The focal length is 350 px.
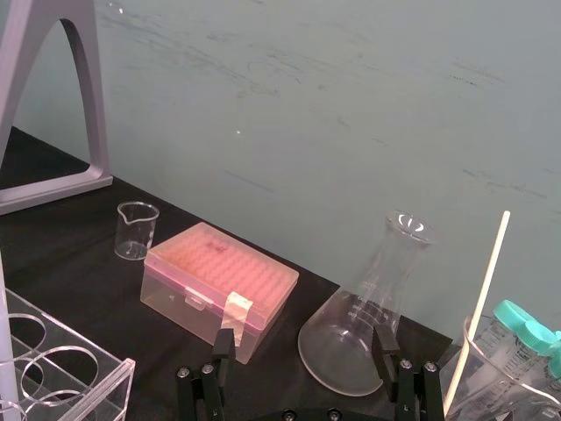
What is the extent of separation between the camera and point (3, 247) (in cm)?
31.1

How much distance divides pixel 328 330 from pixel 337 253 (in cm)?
42.2

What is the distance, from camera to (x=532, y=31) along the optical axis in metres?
0.499

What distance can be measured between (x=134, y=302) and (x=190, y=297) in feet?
0.207

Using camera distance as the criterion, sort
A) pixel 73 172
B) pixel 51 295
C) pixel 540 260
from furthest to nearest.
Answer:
pixel 540 260 > pixel 73 172 > pixel 51 295

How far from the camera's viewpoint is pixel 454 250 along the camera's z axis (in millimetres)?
631

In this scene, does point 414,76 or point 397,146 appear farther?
point 397,146

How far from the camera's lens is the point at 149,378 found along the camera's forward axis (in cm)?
25.1

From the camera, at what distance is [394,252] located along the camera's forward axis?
26.1 centimetres

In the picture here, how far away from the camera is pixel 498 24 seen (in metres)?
0.509

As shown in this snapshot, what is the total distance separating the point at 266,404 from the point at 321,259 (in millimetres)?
474

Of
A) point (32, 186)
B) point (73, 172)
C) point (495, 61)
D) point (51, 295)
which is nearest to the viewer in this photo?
point (51, 295)

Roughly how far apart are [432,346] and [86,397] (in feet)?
1.140

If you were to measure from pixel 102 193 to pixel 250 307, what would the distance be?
0.954 ft

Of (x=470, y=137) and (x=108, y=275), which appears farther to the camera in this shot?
(x=470, y=137)

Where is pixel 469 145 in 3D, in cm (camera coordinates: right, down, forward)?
(30.9, -11.8, 57.1)

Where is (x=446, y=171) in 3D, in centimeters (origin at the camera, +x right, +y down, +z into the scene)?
(28.1, -7.7, 59.5)

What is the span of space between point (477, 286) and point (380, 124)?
0.348 meters

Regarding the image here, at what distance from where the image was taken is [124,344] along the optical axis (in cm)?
26.8

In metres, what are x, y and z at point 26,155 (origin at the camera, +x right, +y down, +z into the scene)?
(-0.351, -0.083, 0.466)

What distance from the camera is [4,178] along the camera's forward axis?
1.343ft

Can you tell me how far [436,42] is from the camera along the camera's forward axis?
0.540 meters

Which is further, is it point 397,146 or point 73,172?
point 397,146
